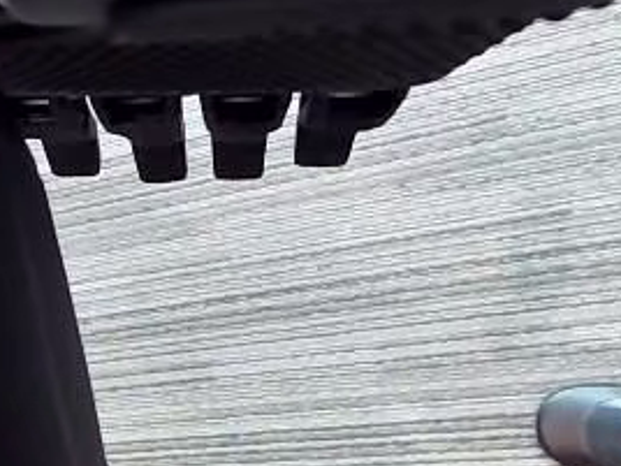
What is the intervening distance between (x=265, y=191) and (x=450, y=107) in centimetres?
16.1

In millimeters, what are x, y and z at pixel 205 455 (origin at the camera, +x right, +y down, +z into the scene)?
(-88, 191, 582)

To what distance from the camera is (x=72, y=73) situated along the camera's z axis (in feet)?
0.20

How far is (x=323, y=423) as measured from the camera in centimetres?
57.1

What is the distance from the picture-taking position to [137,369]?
605 millimetres

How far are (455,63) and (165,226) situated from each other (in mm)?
568

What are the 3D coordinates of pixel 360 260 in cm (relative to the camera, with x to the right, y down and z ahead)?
(4.0, 2.4, 58.7)

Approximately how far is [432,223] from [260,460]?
9.34 inches

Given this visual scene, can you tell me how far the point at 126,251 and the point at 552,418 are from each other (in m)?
0.37

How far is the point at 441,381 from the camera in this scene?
0.56m

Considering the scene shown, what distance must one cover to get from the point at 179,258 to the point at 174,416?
5.50 inches

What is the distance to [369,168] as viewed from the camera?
598 mm

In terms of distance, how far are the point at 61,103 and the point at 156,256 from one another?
55.8cm

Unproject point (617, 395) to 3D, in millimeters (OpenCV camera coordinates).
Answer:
(210, 115, 533)

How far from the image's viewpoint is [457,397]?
55.8 cm

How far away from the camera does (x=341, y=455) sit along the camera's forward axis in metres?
0.56

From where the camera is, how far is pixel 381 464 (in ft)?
1.83

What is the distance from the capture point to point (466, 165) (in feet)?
1.92
